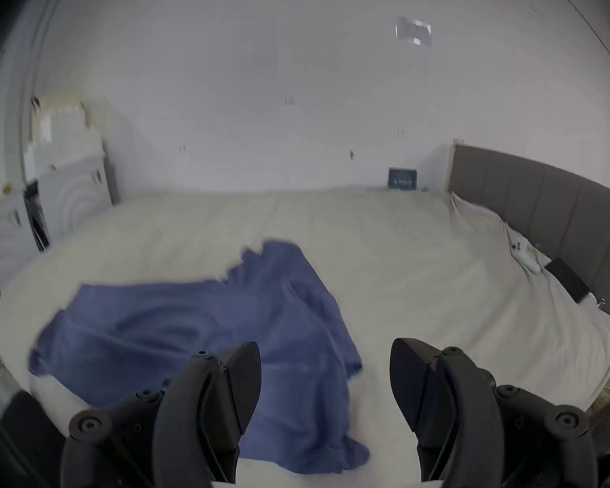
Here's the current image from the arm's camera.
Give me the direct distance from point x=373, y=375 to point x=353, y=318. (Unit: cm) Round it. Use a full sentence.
Point x=373, y=375 and point x=353, y=318 are 11 cm apart.
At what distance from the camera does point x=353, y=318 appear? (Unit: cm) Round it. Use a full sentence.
The distance between the lens and point x=353, y=318 is 36 cm.
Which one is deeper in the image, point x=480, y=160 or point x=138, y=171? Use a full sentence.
Checking point x=138, y=171 against point x=480, y=160, the farther from the camera turns out to be point x=138, y=171.
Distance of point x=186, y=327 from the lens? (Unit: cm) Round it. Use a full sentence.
Along the camera's viewing axis, point x=186, y=327 is 33 cm out.
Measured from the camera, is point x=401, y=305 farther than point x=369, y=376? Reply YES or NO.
YES
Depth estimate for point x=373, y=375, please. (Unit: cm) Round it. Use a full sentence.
Point x=373, y=375 is at a depth of 26 cm.
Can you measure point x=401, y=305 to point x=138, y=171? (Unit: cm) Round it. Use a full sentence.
The distance separating point x=401, y=305 and point x=138, y=171 is roughly 163 cm.
